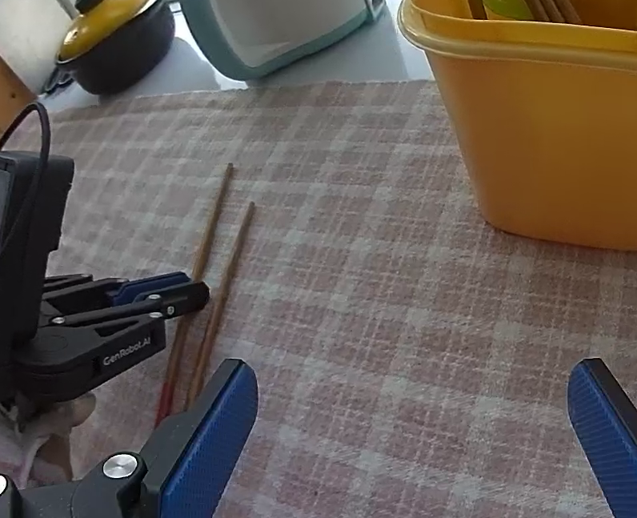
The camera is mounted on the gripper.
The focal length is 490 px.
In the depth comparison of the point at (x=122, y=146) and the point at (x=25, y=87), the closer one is the point at (x=122, y=146).
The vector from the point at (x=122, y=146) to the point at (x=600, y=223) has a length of 436 mm.
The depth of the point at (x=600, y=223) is 206 mm.
